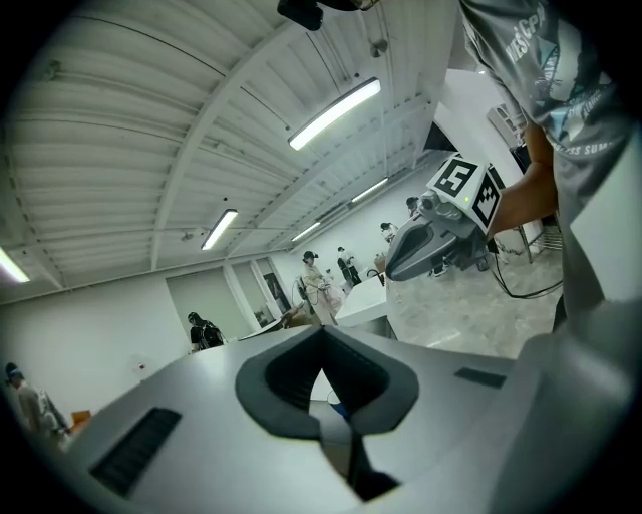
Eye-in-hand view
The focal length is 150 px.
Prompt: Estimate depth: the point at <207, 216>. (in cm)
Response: I'd say 211.5 centimeters.

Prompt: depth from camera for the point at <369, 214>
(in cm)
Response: Roughly 466.8 centimeters from the viewpoint.

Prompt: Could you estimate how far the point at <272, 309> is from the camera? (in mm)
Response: It's 4395 millimeters away.

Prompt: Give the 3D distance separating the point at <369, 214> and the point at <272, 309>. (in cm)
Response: Estimated: 429.2 centimeters.

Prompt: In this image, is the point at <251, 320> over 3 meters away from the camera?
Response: Yes.

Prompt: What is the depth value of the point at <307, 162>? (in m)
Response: The point at <307, 162> sits about 2.248 meters away.

